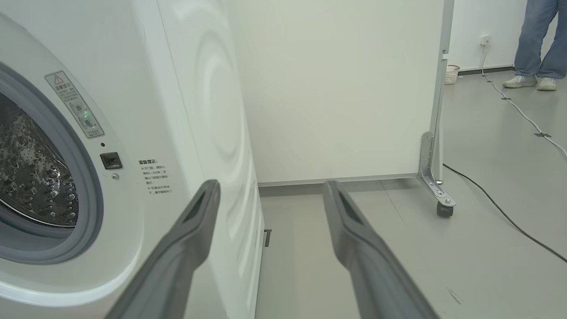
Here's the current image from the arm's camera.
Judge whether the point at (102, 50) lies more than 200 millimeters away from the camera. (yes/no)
Yes

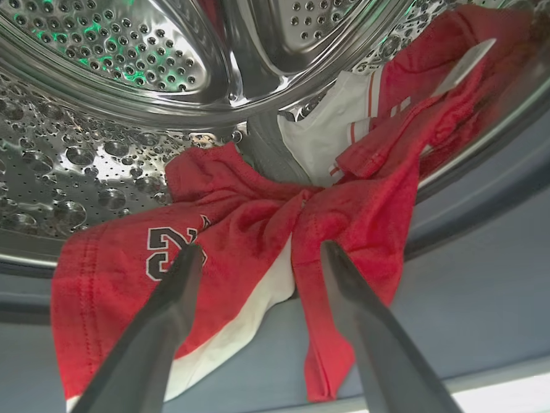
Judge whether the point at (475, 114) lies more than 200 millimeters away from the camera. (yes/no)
No

